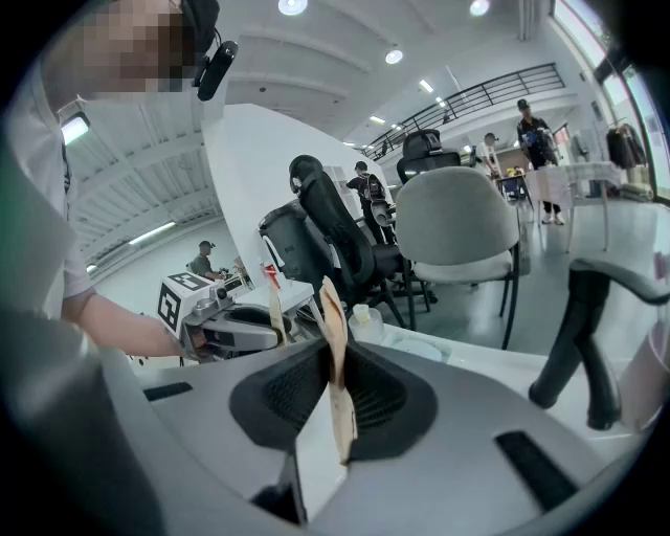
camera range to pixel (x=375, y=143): 5.21m.
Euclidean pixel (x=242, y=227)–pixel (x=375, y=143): 6.32m.
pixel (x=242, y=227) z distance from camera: 1.37m.
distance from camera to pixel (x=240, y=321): 0.19m.
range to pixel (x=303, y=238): 1.17m.
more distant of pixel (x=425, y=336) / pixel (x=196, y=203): Pixel (x=196, y=203).
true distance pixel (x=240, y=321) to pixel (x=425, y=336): 0.31m.
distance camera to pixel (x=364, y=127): 4.96m.
